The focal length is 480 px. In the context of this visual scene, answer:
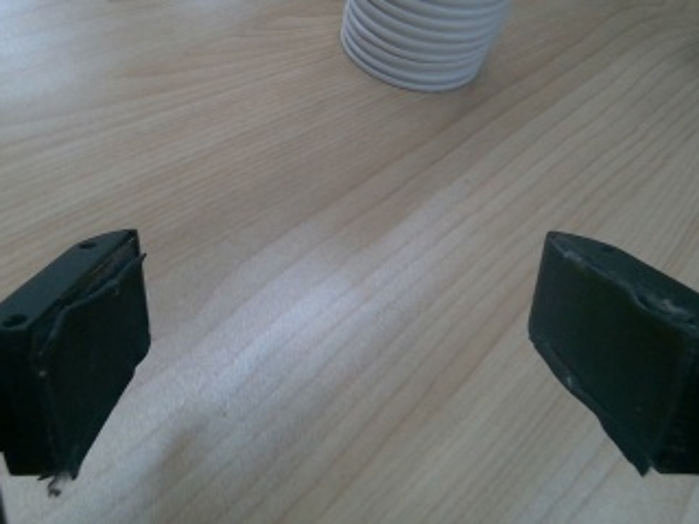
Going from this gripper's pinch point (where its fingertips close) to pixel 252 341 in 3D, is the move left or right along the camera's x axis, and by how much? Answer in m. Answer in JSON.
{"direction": "left", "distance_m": 0.030}

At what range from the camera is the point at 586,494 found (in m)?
0.139

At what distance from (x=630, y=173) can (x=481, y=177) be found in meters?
0.072

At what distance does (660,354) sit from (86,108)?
0.202m

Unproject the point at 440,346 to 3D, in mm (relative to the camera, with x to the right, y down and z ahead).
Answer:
(29, 27, 155)

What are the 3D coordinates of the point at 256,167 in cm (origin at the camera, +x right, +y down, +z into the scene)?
(-3.6, -3.7, 18.2)

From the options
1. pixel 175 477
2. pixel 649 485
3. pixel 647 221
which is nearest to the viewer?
pixel 175 477

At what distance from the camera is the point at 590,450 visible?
146 millimetres

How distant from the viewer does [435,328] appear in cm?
15.8

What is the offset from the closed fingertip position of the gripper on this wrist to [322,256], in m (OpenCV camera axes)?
(-0.010, -0.004, 0.053)

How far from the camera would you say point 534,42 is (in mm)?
268

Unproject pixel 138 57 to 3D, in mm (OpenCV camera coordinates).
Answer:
(-94, -91, 204)

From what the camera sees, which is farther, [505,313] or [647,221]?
[647,221]

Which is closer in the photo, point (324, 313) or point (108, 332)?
point (108, 332)

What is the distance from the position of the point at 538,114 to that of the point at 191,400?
0.200m

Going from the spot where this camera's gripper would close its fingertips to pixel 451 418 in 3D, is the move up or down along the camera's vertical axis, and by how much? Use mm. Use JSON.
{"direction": "down", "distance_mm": 44}

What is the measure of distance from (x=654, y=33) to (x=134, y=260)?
1.094 ft

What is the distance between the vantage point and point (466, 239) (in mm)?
182

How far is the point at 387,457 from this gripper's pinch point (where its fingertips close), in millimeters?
57

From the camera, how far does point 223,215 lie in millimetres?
167

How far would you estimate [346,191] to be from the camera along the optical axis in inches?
7.21

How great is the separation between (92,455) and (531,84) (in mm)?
247

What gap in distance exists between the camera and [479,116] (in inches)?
8.77

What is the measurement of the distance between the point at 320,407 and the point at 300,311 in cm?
3.1

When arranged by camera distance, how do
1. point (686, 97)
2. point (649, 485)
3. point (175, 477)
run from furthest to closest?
point (686, 97) → point (649, 485) → point (175, 477)

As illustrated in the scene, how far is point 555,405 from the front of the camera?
15.2cm

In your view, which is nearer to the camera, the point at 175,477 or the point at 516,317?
the point at 175,477
